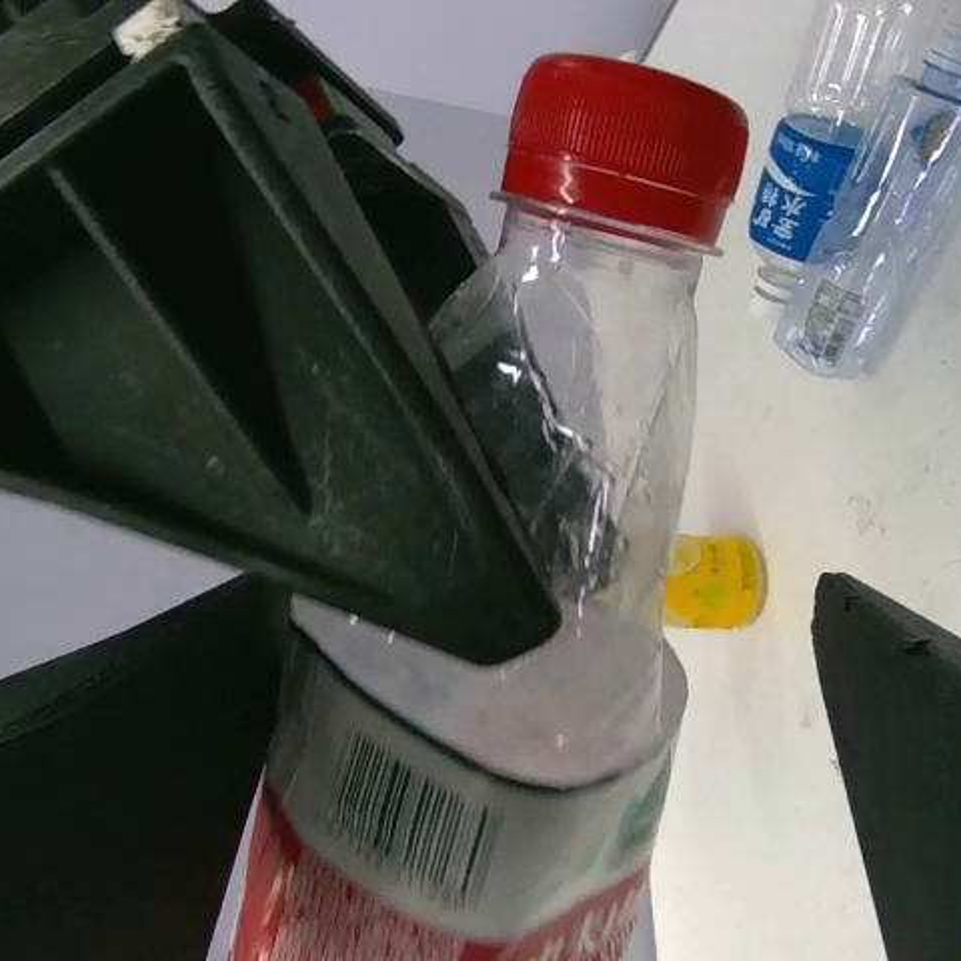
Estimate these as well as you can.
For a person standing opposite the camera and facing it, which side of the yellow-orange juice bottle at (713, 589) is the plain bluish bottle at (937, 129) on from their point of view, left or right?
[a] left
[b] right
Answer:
a
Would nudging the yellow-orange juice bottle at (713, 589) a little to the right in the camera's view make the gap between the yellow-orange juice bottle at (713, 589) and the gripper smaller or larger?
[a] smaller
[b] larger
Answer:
b
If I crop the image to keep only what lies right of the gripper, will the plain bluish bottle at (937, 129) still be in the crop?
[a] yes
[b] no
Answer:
a
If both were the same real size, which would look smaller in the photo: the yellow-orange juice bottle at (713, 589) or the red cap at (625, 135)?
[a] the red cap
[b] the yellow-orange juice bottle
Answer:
b
